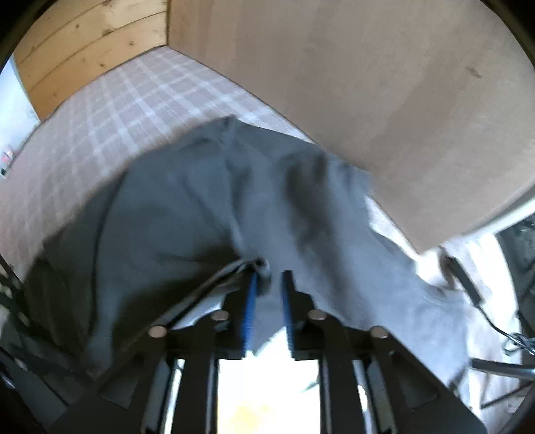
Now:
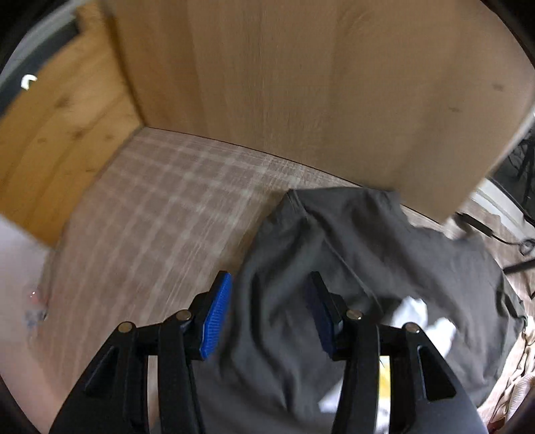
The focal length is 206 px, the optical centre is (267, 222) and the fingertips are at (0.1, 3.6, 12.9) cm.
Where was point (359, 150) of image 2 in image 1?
[335, 101]
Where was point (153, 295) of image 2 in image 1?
[70, 173]
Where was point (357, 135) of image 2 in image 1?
[336, 78]
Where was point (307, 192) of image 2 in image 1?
[250, 127]
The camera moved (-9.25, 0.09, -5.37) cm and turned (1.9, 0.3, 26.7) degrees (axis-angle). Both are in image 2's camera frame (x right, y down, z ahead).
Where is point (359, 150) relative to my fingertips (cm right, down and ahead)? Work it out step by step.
In image 1: (335, 101)
Lens distortion: too large to triangulate
Estimated depth ≈ 19.3 cm
Right of the camera ≈ 9.8 cm
Down from the camera ≈ -7.7 cm
From the fingertips = (right, down, depth) - fingertips = (9.8, -7.7, 19.3) - (0.1, 3.6, 12.9) = (9.7, -11.3, 6.4) cm
If I closed now, would that point be between the fingertips? no
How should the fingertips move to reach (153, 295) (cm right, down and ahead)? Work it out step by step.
In image 1: (70, 173)
Lens distortion: too large to triangulate
Estimated depth ≈ 19.5 cm
Right of the camera ≈ -12.7 cm
Down from the camera ≈ 8.2 cm
From the fingertips = (right, down, depth) - fingertips = (-12.7, 8.2, 19.5) - (0.1, 3.6, 12.9) = (-12.8, 4.6, 6.6) cm
If I closed now, would that point be between the fingertips? no
